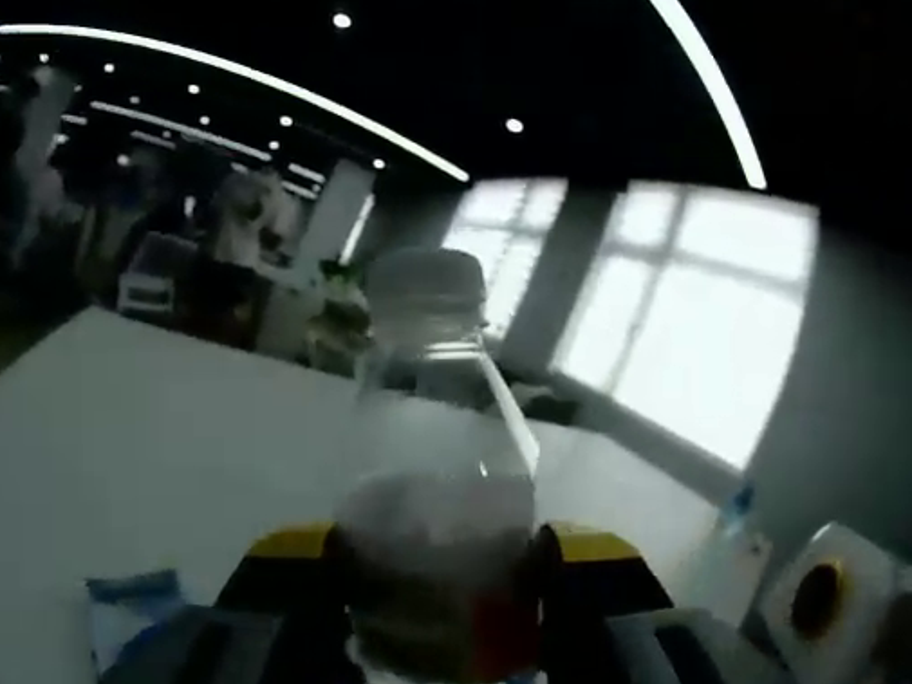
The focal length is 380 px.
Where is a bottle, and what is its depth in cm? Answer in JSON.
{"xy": [437, 509], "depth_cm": 8.0}
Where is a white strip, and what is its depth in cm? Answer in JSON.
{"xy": [230, 67], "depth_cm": 251.9}
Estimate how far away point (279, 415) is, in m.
0.728
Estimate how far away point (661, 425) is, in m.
2.155
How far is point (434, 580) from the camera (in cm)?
8.0
